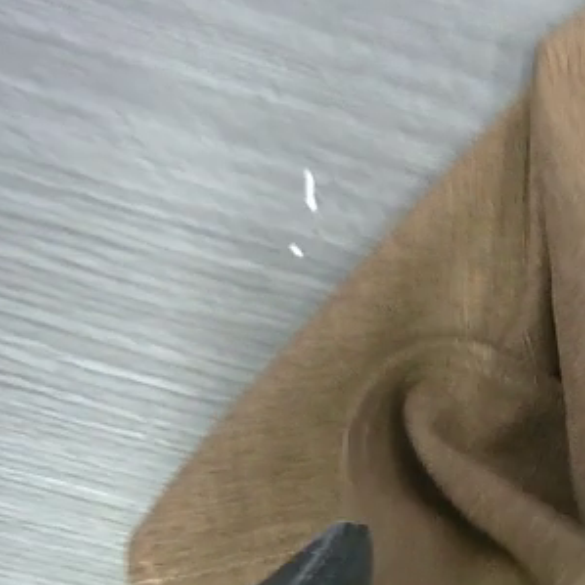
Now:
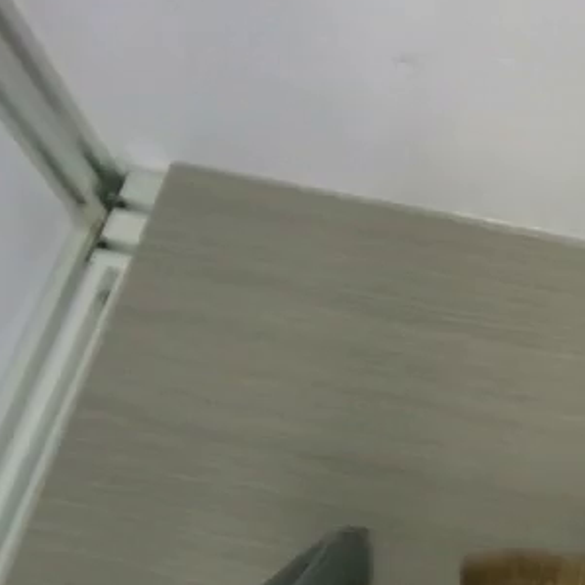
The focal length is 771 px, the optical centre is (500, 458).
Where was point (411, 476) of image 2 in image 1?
out of view
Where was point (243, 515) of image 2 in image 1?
out of view
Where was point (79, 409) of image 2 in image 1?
out of view
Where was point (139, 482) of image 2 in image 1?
out of view
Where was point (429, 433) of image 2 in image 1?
out of view
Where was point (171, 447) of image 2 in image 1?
out of view
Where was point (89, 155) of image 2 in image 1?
out of view
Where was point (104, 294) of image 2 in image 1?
out of view
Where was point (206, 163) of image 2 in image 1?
out of view
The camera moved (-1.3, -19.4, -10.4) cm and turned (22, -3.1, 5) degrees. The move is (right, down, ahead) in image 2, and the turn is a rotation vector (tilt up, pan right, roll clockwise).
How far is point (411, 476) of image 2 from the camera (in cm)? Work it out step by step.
Match in image 1: out of view, so can't triangulate
Depth ≈ 40.9 cm
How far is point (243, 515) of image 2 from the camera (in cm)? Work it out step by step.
Match in image 1: out of view, so can't triangulate
Depth ≈ 39.8 cm
